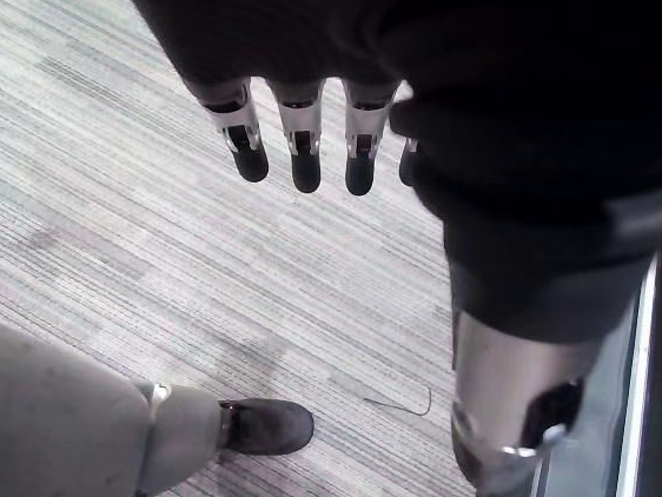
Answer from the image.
Find the distance between the surface at [399, 385] and the camera. Measure in centimetres. Number only. 52.7
In this picture, how far from the camera is the surface at [124, 137]? Measure in centimetres. Number only. 66.0
Estimate depth: the surface at [384, 443]. Measure in centimetres. Number only. 48.5
Tell me which of the surface at [52, 156] and the surface at [222, 33] sits nearer to the lens. surface at [222, 33]
Taking depth into account, what's the distance between the surface at [222, 33] and the surface at [124, 137]? Measure in centimetres. Number only. 69.0
